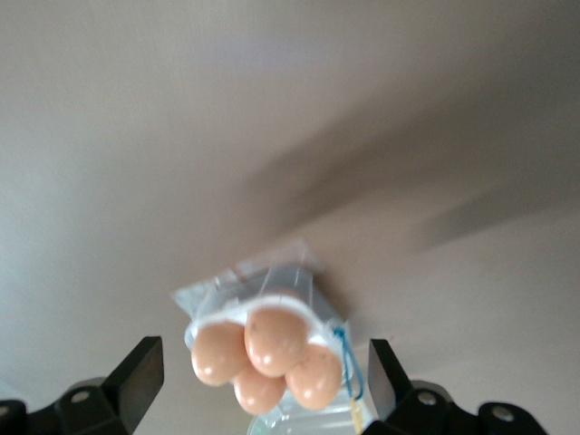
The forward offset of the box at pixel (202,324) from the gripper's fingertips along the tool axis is 8 cm.
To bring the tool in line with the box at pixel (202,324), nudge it left.
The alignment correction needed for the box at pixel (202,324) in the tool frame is 5 cm left and 2 cm down.
